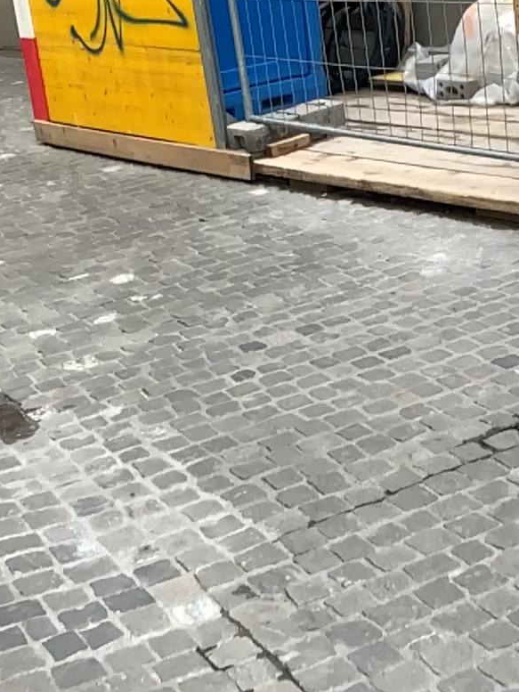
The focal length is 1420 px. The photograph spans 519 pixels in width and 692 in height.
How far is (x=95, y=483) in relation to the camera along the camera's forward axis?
12.4ft

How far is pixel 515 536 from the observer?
3.21m

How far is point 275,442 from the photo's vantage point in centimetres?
389

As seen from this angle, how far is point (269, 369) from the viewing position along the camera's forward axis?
4.40 metres

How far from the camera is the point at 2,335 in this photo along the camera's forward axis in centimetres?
502

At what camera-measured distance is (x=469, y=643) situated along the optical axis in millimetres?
2832

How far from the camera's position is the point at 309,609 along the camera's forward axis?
3.04 m
